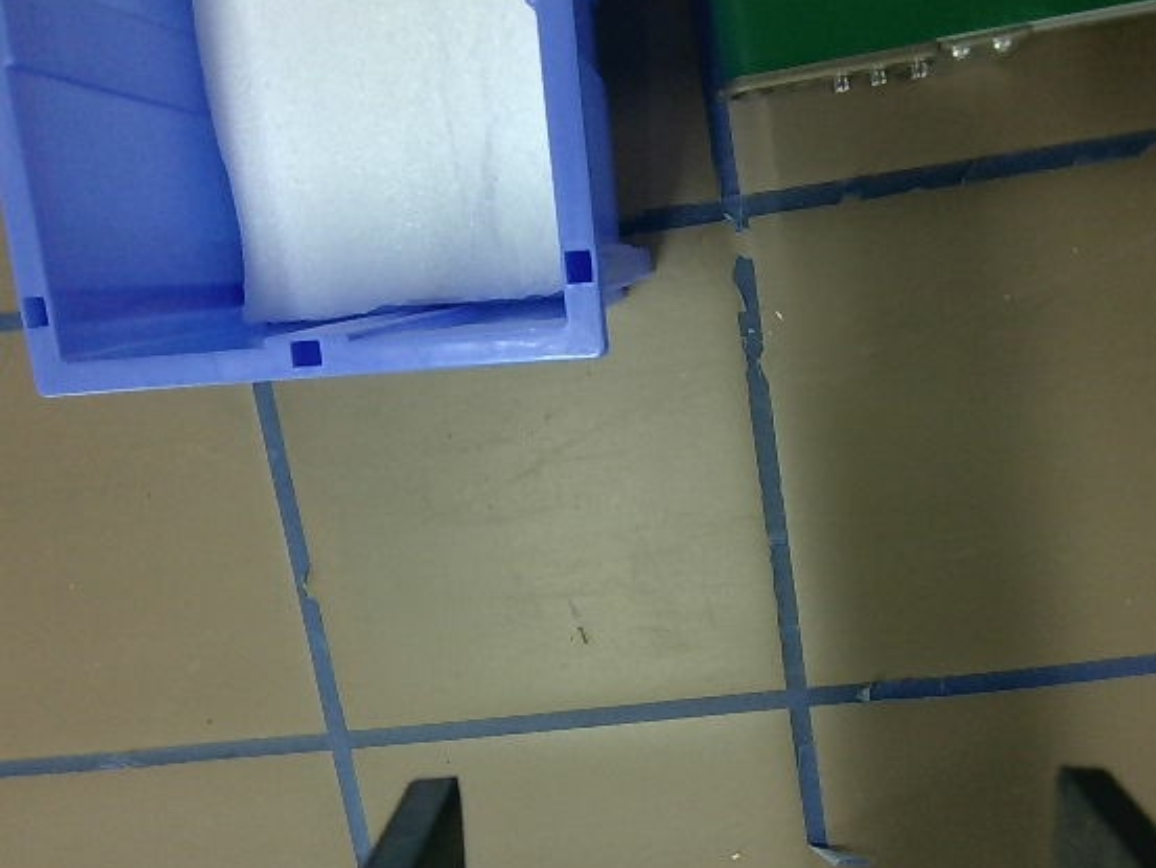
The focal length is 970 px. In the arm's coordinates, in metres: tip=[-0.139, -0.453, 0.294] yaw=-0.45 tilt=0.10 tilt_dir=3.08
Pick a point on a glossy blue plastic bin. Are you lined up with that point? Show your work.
Glossy blue plastic bin: pixel (113, 183)
Going straight down, the gripper lands at: (761, 476)
Gap right in the picture ~ -0.237 m
Gap up in the picture ~ 0.129 m
Picture right, in the arm's axes = (cos(yaw), sin(yaw)) = (cos(-0.45), sin(-0.45)) = (0.900, -0.435)
Picture up, in the arm's axes = (-sin(yaw), cos(yaw)) = (0.435, 0.900)
Move = gap right * picture right + gap up * picture up = -0.237 * (0.900, -0.435) + 0.129 * (0.435, 0.900) = (-0.157, 0.219) m
Target = tip + move = (-0.139, -0.453) + (-0.157, 0.219) = (-0.296, -0.234) m
Length of the move = sqrt((-0.157)**2 + 0.219**2) = 0.269 m
Lined up (within 0.02 m)? 0.269 >= 0.02, so no
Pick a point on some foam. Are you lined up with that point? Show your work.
Foam: pixel (373, 78)
Going straight down, the gripper lands at: (761, 476)
Gap right in the picture ~ -0.159 m
Gap up in the picture ~ 0.174 m
Picture right, in the arm's axes = (cos(yaw), sin(yaw)) = (cos(-0.45), sin(-0.45)) = (0.900, -0.435)
Picture up, in the arm's axes = (-sin(yaw), cos(yaw)) = (0.435, 0.900)
Move = gap right * picture right + gap up * picture up = -0.159 * (0.900, -0.435) + 0.174 * (0.435, 0.900) = (-0.067, 0.226) m
Target = tip + move = (-0.139, -0.453) + (-0.067, 0.226) = (-0.206, -0.227) m
Length of the move = sqrt((-0.067)**2 + 0.226**2) = 0.236 m
Lined up (within 0.02 m)? 0.236 >= 0.02, so no
